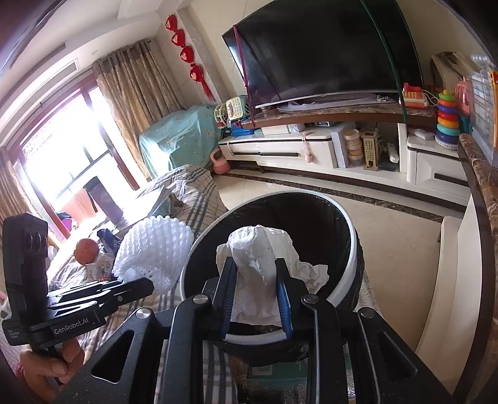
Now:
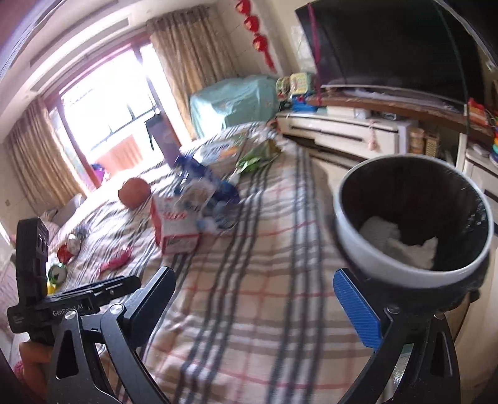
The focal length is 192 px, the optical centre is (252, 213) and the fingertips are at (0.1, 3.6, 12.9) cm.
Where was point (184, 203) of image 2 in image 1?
[101, 270]
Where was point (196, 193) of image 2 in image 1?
[104, 264]
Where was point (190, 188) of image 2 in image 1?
[100, 260]
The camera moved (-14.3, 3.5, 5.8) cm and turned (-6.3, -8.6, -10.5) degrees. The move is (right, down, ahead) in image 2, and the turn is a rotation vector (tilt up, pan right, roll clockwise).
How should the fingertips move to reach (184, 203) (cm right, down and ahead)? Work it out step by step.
Match in image 1: (101, 270)
Lens distortion: too large to triangulate
Depth: about 21.4 cm
Right of the camera: about -7.9 cm
Down from the camera: about -1.2 cm
Offset = (right, down, depth) - fingertips = (-7.9, -1.2, 21.4) - (0.1, 3.6, 12.9) = (-8.0, -4.8, 8.5) cm
Would closing now pinch that exact spot? no
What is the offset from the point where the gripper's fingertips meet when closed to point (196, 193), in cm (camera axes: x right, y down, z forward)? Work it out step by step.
Match in image 1: (104, 264)
Lens distortion: too large to triangulate
Depth: about 21.0 cm
Right of the camera: about -6.4 cm
Down from the camera: about -2.3 cm
Offset = (right, down, depth) - fingertips = (-6.4, -2.3, 21.0) - (0.1, 3.6, 12.9) = (-6.5, -5.9, 8.1) cm
Would closing now pinch that exact spot? no
